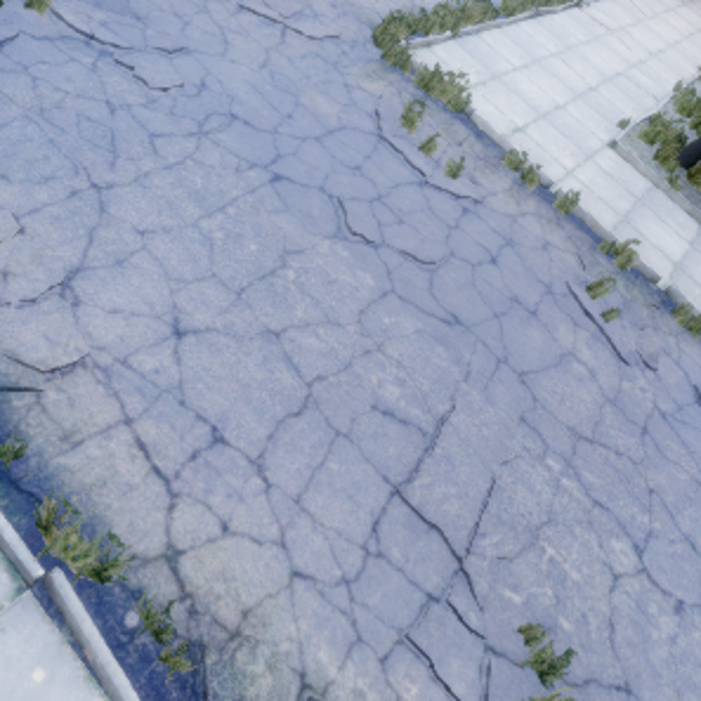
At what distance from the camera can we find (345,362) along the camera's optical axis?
669 centimetres

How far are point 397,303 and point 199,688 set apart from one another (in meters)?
4.16

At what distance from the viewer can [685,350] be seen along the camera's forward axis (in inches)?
400

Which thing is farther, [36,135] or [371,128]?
[371,128]

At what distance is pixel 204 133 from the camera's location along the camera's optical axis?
7533 mm

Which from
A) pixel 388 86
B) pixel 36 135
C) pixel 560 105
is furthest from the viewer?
pixel 560 105

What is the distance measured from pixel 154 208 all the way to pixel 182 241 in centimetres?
42

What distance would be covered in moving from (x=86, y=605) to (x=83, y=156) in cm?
389

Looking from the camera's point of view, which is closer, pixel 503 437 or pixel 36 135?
pixel 36 135

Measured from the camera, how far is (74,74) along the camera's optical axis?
274 inches

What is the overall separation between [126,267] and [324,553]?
8.74 feet

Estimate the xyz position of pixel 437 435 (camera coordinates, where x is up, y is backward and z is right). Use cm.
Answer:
(-69, -679, 70)

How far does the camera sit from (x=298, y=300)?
6824mm

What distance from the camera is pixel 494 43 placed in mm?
13673

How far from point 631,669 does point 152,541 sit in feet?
12.9

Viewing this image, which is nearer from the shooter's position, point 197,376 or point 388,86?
point 197,376

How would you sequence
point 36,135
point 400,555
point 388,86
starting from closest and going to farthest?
1. point 400,555
2. point 36,135
3. point 388,86

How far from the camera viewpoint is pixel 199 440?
5.40 meters

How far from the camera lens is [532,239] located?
985 cm

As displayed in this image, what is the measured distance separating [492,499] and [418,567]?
109 centimetres

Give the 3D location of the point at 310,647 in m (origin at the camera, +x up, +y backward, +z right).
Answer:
(-1.85, -5.00, -0.29)

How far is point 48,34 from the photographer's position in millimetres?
7108

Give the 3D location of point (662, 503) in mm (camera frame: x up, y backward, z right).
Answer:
(-1405, -7958, 2893)
